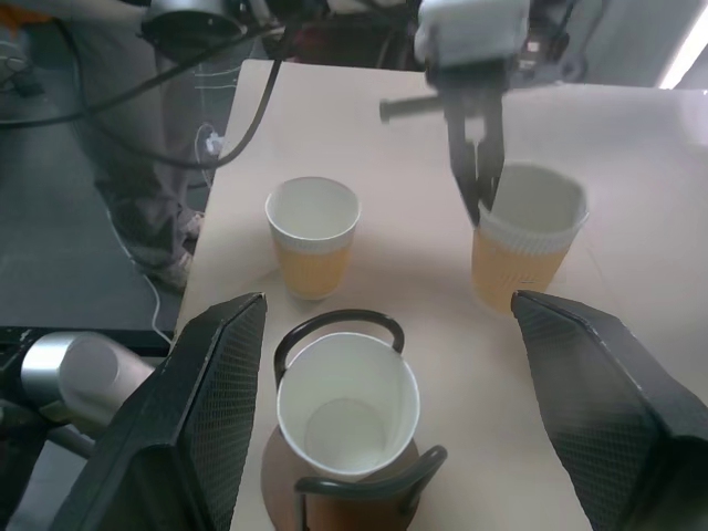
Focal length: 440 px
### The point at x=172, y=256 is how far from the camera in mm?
I'd estimate 1237 mm.

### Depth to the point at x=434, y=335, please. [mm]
That's 354 mm.

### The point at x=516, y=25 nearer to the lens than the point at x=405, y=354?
yes

